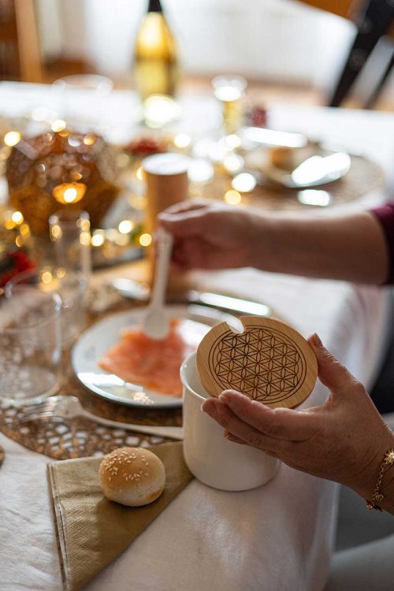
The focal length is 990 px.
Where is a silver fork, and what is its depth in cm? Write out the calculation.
Position in the image: (78, 410)
Endpoints: (23, 407), (182, 433)
Size in the image = √((182 - 23)² + (433 - 407)²) = 161 px
True size ≈ 18.4 cm
Distance = focal length · true size / size in the image = 990 · 18.4 / 161 = 113.1 cm
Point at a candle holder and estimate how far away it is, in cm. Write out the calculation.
Position in the image: (61, 176)
Endpoints: (8, 181), (117, 169)
Size in the image = √((117 - 8)² + (181 - 169)²) = 110 px
True size ≈ 15.3 cm
Distance = focal length · true size / size in the image = 990 · 15.3 / 110 = 137.7 cm
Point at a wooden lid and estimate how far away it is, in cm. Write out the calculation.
Position in the image: (258, 362)
Endpoints: (198, 351), (316, 373)
Size in the image = √((316 - 198)² + (373 - 351)²) = 120 px
True size ≈ 12.3 cm
Distance = focal length · true size / size in the image = 990 · 12.3 / 120 = 101.5 cm
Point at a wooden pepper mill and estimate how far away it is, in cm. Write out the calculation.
Position in the image: (163, 198)
Endpoints: (166, 154), (168, 291)
Size in the image = √((168 - 166)² + (291 - 154)²) = 137 px
True size ≈ 18.8 cm
Distance = focal length · true size / size in the image = 990 · 18.8 / 137 = 135.9 cm
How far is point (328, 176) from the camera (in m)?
1.625
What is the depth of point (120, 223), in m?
1.473
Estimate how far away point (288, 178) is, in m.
1.611
